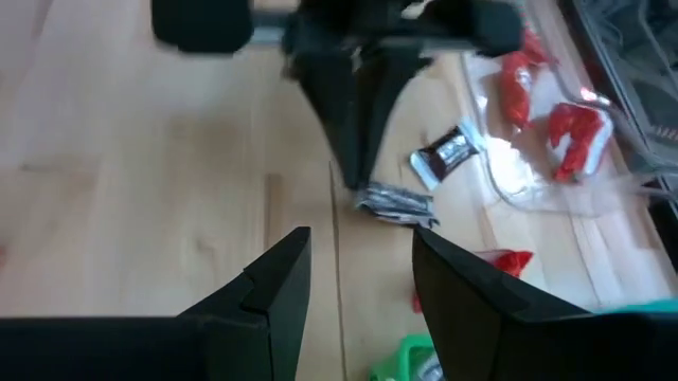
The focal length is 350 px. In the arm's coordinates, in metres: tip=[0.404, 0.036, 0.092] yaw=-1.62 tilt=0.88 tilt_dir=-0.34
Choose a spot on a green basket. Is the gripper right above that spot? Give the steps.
Green basket: at (420, 342)
Where the gripper would land: (299, 297)
Error right in the image: about 0.042 m
Error up in the image: about -0.025 m
Image right, in the arm's axes = (cos(yaw), sin(yaw)) = (cos(-1.62), sin(-1.62)) = (-0.049, -0.999)
Image up, in the arm's axes = (-sin(yaw), cos(yaw)) = (0.999, -0.049)
Move = error right * image right + error up * image up = 0.042 * (-0.049, -0.999) + (-0.025) * (0.999, -0.049) = (-0.027, -0.041) m
Goal = tip + move = (0.404, 0.036) + (-0.027, -0.041) = (0.377, -0.005) m
Distance to move = sqrt((-0.027)^2 + (-0.041)^2) = 0.049 m
Lined up (within 0.02 m)? 0.049 >= 0.02, so no
